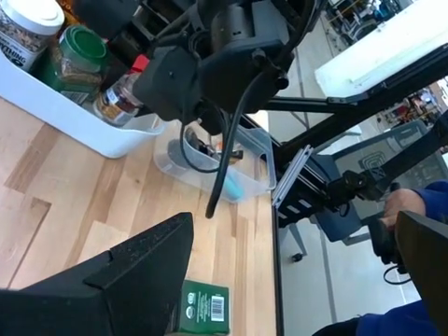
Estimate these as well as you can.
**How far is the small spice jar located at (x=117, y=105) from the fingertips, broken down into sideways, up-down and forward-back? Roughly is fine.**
left 18 cm, up 1 cm, forward 24 cm

